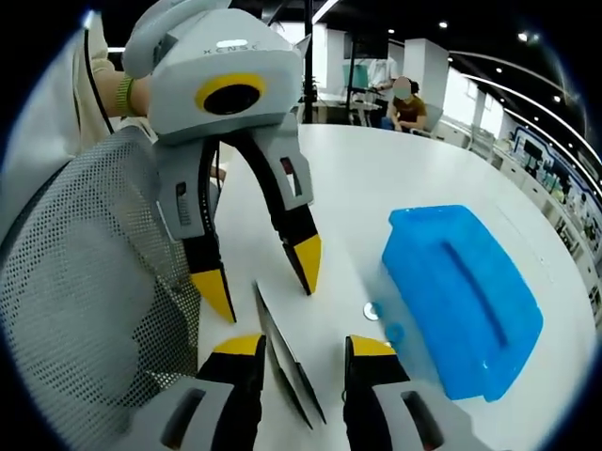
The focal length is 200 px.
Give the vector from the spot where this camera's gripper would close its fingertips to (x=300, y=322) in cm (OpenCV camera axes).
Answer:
(-0.6, -0.1, 1.4)

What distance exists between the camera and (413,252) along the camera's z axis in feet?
0.427

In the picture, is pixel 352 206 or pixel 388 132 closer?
pixel 352 206

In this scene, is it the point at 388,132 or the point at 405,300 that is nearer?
the point at 405,300

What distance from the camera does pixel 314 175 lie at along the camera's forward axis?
30.3 centimetres

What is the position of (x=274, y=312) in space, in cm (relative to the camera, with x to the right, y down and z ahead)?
(-2.3, 5.5, 14.5)

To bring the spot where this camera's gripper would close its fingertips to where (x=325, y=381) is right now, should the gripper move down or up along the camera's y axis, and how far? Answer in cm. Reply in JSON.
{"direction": "down", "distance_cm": 3.2}

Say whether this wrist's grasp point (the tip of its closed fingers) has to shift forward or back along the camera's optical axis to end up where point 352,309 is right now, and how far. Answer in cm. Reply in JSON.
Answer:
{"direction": "forward", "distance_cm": 2.2}

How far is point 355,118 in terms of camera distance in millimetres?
1948

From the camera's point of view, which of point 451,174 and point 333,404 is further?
point 451,174

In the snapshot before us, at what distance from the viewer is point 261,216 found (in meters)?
0.227

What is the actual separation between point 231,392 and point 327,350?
0.087m

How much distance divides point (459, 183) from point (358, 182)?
284 millimetres

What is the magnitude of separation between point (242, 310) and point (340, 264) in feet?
0.311

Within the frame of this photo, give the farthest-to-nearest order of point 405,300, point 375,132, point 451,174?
1. point 375,132
2. point 451,174
3. point 405,300

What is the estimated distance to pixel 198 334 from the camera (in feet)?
0.414

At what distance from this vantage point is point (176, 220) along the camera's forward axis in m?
0.099

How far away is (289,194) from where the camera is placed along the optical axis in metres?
0.122

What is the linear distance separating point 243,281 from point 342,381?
11.4 centimetres

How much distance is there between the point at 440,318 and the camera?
0.104 m

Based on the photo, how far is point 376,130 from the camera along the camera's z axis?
600 millimetres

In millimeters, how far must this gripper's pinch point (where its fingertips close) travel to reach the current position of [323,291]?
41

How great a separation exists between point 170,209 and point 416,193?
1.079 feet

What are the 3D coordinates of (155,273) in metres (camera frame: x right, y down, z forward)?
(-0.171, 0.038, 0.181)

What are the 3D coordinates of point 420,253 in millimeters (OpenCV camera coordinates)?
(82, 9, 121)

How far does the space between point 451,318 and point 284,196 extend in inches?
5.25

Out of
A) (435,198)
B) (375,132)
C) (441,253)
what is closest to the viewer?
(441,253)
